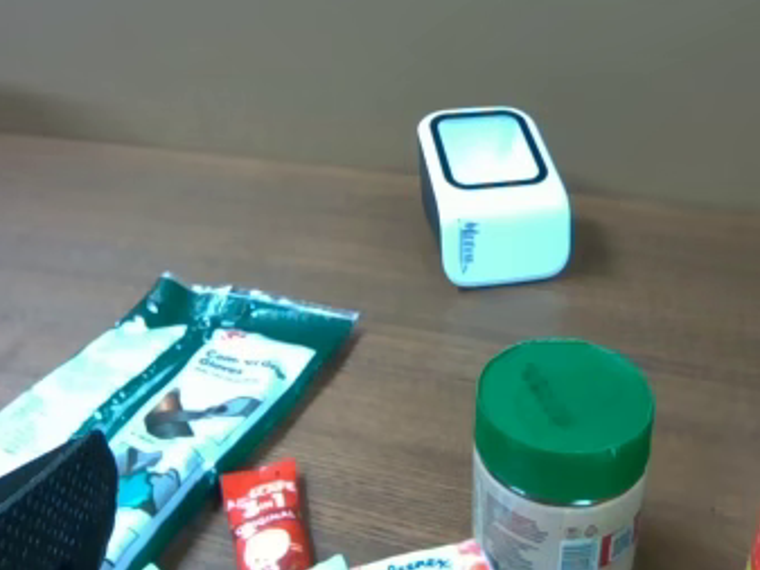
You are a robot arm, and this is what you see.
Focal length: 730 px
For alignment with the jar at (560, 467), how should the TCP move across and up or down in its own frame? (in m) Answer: Right: 0.030 m, down: 0.111 m.
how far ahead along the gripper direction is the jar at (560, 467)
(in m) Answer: 0.116 m.
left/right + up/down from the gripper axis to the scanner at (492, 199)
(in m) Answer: Right: 0.013 m, down: 0.127 m.
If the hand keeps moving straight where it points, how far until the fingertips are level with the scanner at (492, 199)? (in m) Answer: 0.375 m.
